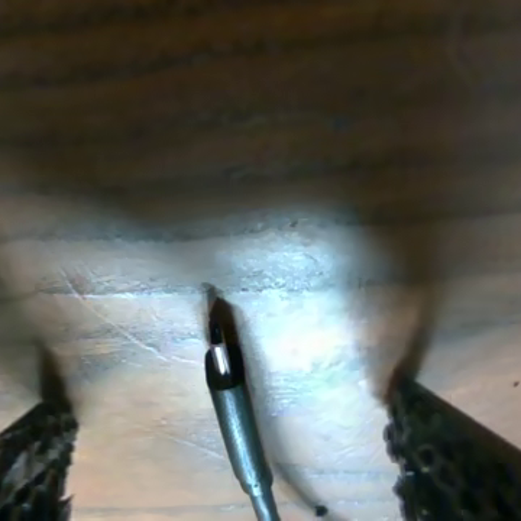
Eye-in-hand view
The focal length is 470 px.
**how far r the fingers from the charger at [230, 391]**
Approximately 0.022 m.

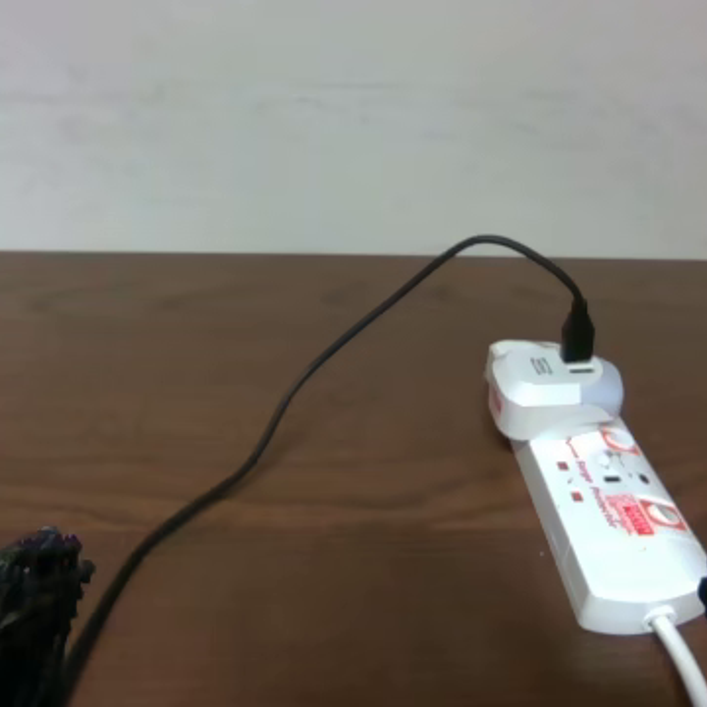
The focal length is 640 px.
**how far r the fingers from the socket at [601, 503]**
Approximately 0.241 m.

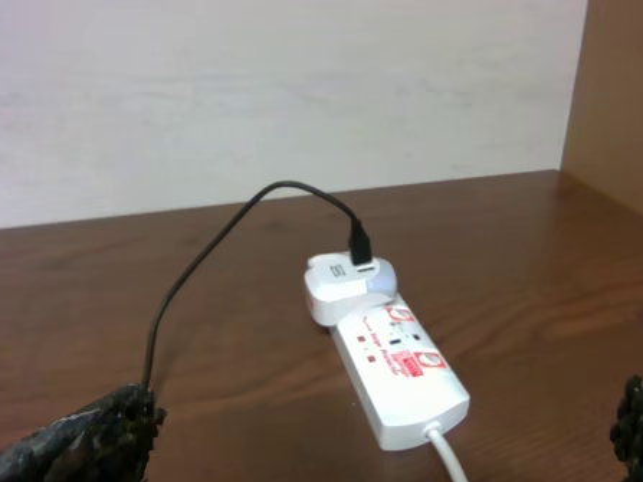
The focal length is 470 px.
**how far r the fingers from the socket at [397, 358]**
Approximately 0.225 m.

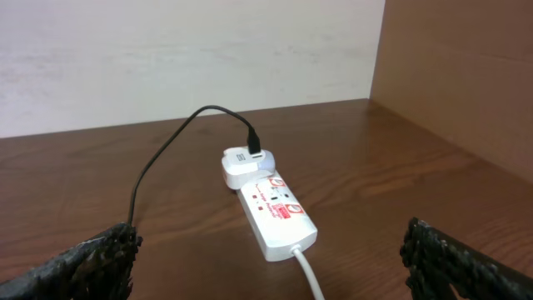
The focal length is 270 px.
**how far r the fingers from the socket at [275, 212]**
Approximately 0.220 m.

